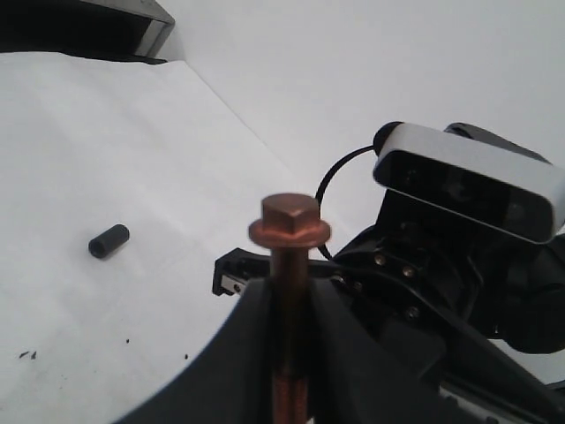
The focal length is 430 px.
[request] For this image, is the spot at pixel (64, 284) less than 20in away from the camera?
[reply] Yes.
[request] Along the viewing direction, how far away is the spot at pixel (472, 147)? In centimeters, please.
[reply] Approx. 16.4cm.
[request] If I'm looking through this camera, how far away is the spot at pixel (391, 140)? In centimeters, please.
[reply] Approx. 17.2cm.
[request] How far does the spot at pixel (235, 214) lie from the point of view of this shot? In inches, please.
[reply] Approx. 22.0in.
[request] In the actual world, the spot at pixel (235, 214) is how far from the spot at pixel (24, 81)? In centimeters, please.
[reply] Approx. 27.4cm.
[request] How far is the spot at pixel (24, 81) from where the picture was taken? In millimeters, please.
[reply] Approx. 465mm.
